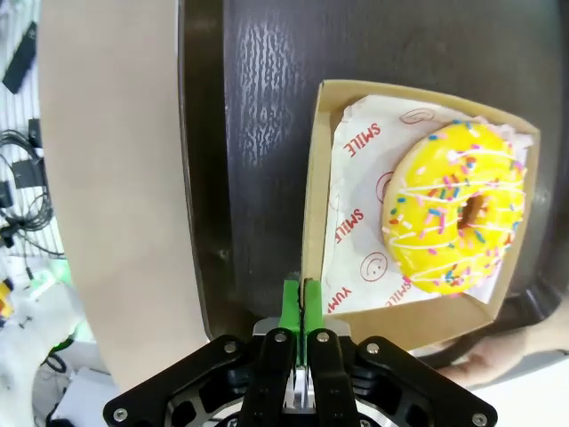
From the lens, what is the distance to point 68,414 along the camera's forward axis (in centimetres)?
134.0

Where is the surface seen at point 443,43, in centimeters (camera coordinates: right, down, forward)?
(19.7, -22.1, 32.5)

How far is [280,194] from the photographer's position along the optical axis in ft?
1.313

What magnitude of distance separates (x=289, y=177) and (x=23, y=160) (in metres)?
0.575

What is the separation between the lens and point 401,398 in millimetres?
86

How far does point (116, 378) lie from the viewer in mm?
535

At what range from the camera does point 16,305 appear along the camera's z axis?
0.519 metres

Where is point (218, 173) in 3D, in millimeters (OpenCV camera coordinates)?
(-81, -57, 387)

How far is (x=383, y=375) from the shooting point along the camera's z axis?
0.092 m

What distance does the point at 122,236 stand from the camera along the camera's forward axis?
427 mm

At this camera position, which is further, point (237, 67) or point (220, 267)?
point (220, 267)

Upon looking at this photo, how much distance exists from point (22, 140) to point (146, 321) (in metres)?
0.444

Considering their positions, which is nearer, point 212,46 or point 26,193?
point 212,46

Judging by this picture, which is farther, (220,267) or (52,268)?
(52,268)

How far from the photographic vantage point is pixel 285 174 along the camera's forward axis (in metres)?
0.391

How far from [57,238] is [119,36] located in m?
0.478

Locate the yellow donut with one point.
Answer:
(453,209)

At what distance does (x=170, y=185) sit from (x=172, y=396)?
35.5 cm
